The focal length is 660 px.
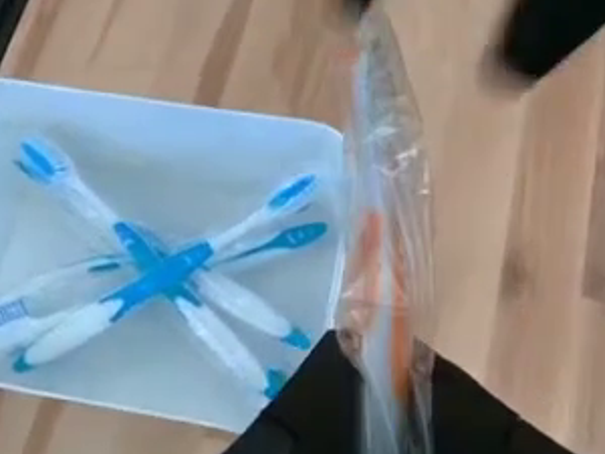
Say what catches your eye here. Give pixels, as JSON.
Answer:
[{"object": "thin toothbrush", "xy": [376, 229]}]

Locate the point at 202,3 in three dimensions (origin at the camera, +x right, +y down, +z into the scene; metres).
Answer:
(-0.064, -0.143, 0.423)

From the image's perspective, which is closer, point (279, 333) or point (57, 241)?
point (279, 333)

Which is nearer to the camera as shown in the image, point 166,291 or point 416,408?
point 416,408

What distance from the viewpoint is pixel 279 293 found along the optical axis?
0.337 metres

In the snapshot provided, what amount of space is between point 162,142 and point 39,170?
0.064 meters

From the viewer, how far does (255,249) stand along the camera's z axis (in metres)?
0.331

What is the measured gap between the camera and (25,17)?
0.421 meters

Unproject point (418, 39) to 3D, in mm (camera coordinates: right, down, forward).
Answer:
(72, -117, 410)

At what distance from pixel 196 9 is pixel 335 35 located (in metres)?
0.091

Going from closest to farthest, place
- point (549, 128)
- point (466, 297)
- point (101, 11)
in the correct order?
point (466, 297) < point (549, 128) < point (101, 11)

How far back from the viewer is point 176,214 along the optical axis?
348mm

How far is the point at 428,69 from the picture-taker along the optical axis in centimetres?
40.2

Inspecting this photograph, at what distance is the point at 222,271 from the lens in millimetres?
328

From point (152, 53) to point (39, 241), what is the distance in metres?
0.137

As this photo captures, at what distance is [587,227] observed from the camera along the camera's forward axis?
1.185 ft

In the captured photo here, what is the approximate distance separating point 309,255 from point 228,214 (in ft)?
0.155

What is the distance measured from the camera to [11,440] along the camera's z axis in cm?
33.0
